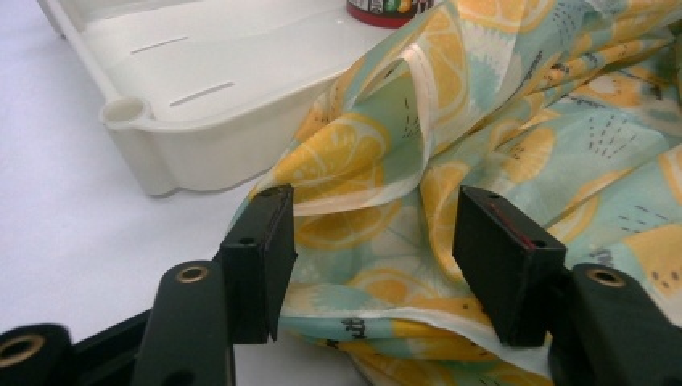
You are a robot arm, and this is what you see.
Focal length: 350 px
In camera coordinates, the lemon-print bag near <501, 121> has a depth of 5 in.
Relative to the camera, point <599, 182> is deeper than point <505, 369> by 2 in.
The distance between the camera and point <143, 106> comes out to 5 in.
The picture puts point <330, 24> at a depth of 10 in.
Point <71, 100> sits 7 in from the camera.
The vector from the lemon-print bag near <501, 121> to point <198, 114> has a length of 5 in.
